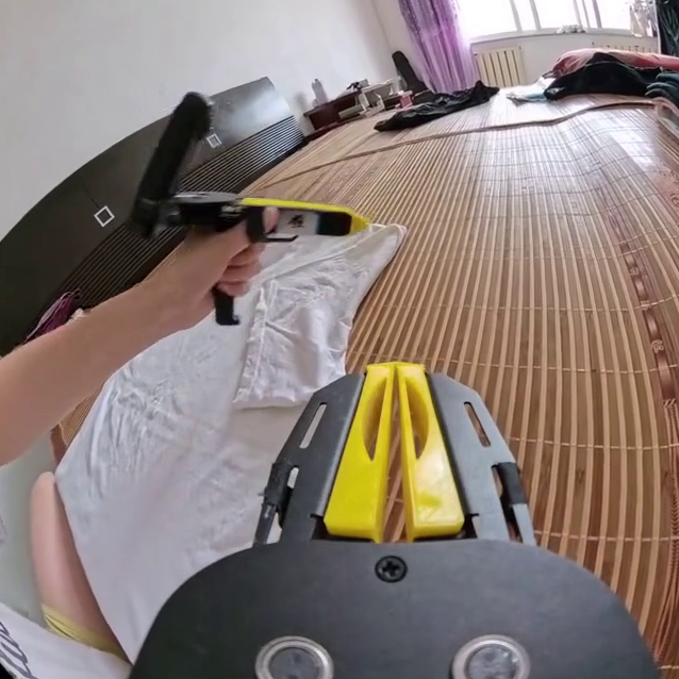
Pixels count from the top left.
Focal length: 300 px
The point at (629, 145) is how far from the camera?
31.4 cm
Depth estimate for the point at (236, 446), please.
31.5 cm
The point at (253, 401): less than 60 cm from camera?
yes
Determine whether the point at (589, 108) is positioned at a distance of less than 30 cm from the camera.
no
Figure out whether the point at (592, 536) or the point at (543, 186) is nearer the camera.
the point at (592, 536)
